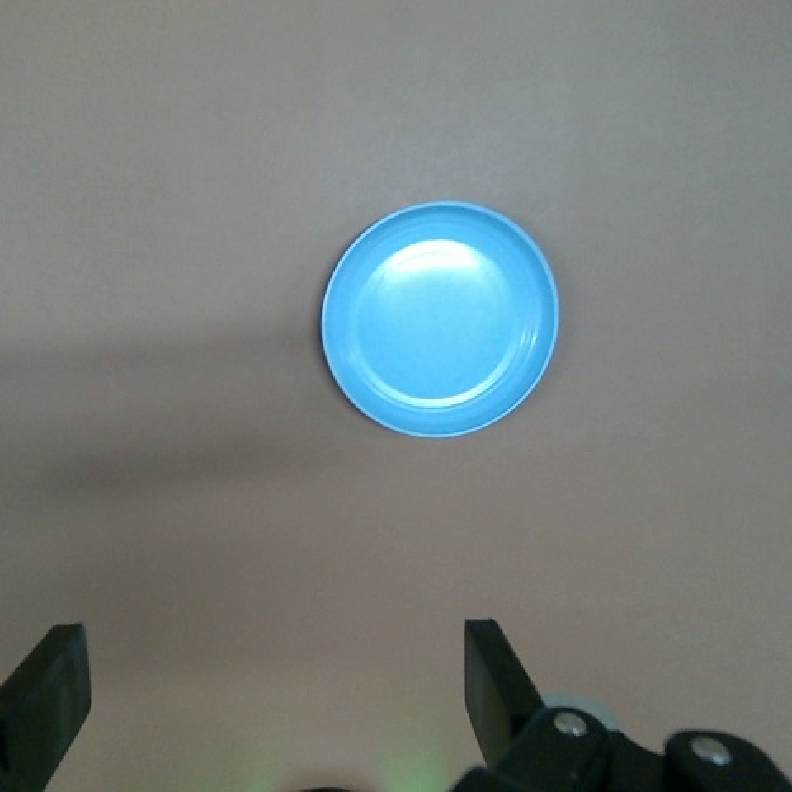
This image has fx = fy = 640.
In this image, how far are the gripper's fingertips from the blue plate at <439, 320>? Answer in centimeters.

41.7

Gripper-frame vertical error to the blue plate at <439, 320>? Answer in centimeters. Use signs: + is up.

8.1

